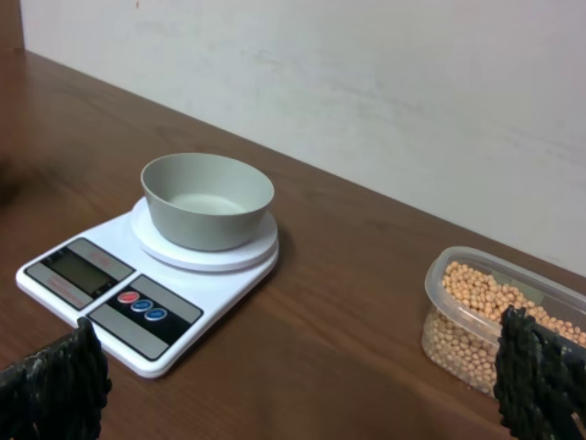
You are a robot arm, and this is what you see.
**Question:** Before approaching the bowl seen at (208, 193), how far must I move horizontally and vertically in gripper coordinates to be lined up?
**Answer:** Left by 0.091 meters and down by 0.078 meters

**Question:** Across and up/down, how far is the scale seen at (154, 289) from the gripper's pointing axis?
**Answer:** Left by 0.113 meters and down by 0.114 meters

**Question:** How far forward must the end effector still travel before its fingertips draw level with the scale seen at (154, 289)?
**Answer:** 0.195 meters

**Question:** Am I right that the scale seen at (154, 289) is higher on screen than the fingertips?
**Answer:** Yes

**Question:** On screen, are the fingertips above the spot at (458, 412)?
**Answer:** Yes

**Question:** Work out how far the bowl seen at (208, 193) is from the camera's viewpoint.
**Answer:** 0.415 meters

